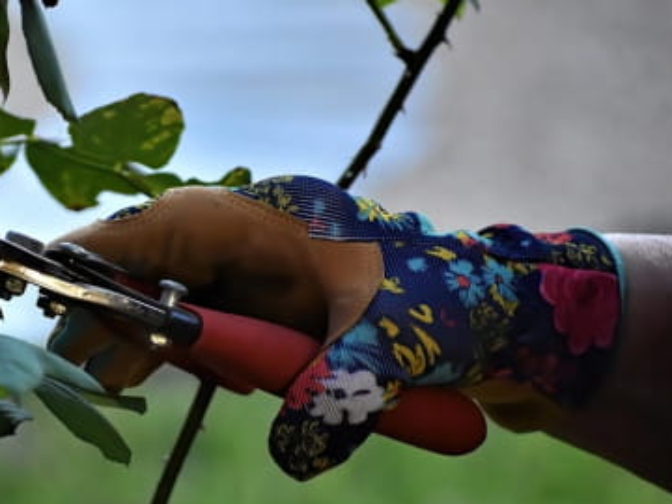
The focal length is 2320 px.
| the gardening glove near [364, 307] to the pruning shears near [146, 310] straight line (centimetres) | 6 |
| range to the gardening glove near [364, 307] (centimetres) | 66 |
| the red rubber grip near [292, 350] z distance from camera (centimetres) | 66 |
